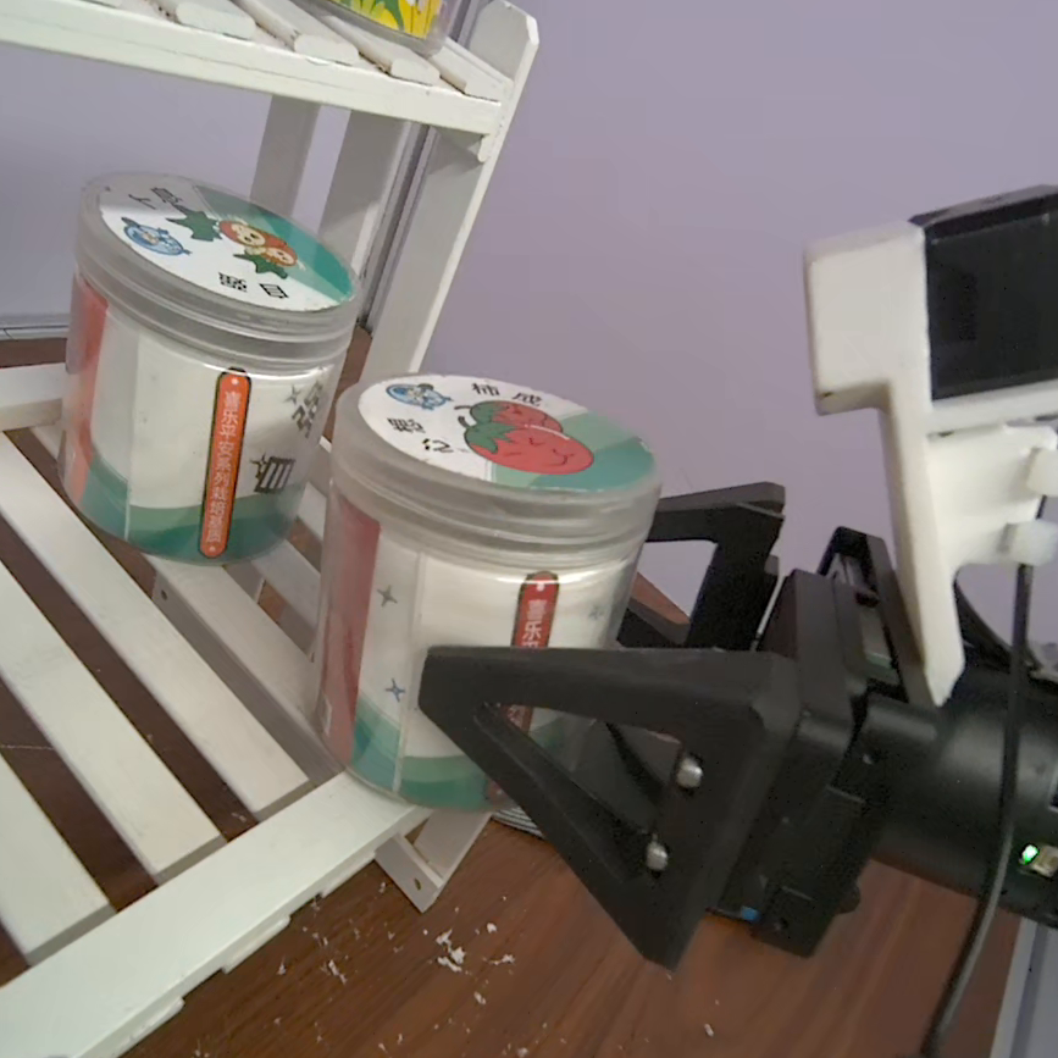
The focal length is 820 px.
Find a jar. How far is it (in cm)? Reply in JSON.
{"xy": [496, 491], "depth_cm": 18.3}
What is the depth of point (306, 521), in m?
0.321
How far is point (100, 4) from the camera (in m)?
0.144
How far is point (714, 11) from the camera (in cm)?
57.9
